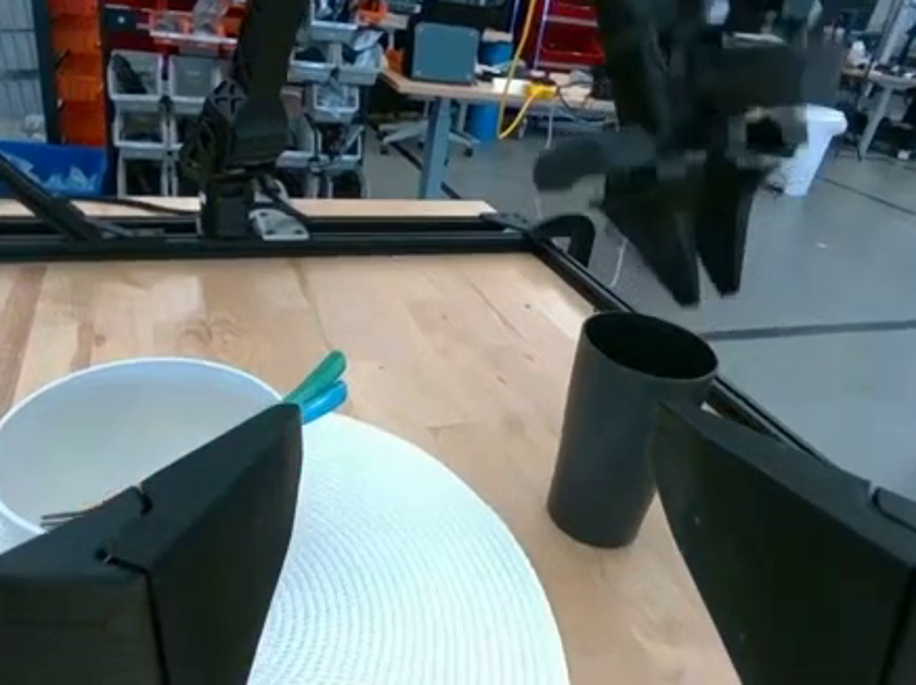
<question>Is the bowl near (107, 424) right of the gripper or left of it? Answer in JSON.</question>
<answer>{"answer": "left"}</answer>
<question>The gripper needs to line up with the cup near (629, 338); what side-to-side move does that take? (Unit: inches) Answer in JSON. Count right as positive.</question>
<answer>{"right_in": 4.9}</answer>
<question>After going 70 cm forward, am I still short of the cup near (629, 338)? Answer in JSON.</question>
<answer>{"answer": false}</answer>
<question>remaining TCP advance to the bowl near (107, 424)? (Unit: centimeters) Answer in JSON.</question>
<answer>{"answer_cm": 24.7}</answer>
